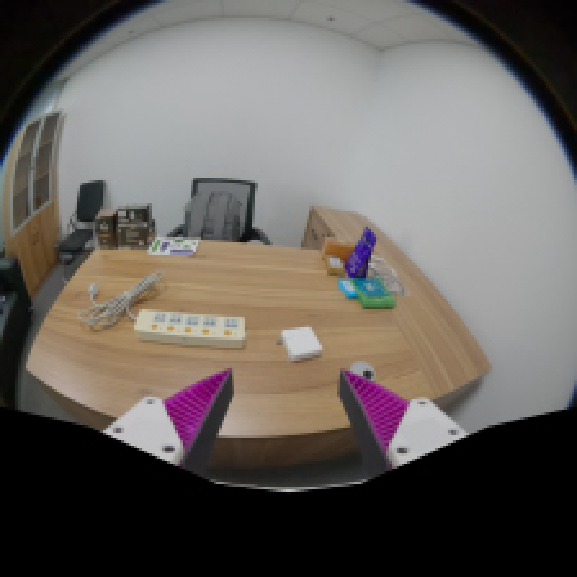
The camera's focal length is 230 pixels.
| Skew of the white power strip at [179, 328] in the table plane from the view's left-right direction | 9 deg |
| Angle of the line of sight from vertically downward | 54 deg |
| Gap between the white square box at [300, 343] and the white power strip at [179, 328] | 89 mm |
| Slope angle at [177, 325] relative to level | 2 deg |
